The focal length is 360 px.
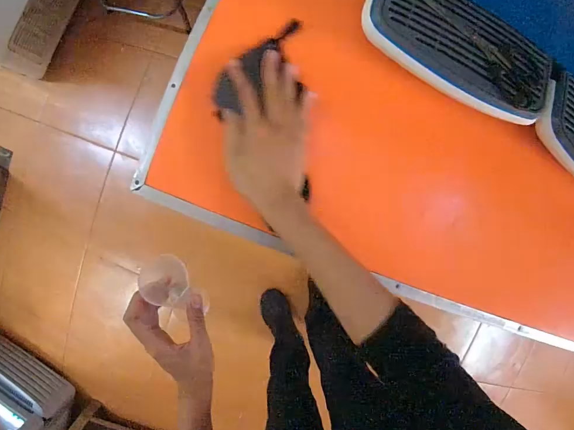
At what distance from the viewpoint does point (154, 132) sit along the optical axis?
16.18 inches

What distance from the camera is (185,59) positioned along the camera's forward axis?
1.319 feet

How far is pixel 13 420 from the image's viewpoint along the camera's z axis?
856 millimetres

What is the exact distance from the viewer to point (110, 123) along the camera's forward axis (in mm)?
1183

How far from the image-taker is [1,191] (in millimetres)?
1154

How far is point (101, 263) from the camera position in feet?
4.034

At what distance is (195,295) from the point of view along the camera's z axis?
0.385 meters

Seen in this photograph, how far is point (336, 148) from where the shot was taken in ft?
1.357

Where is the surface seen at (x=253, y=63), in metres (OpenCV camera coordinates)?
(-0.038, -0.177, 0.395)

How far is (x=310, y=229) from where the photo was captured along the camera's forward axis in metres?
0.377
